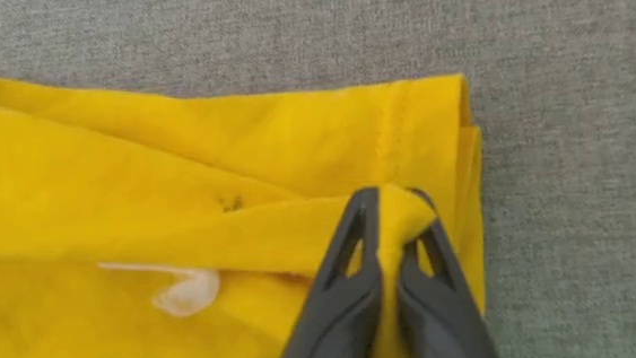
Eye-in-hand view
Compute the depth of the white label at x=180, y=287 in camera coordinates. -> 13.5 centimetres
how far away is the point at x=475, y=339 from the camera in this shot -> 6.9 centimetres
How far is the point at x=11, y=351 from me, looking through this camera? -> 14.8 centimetres
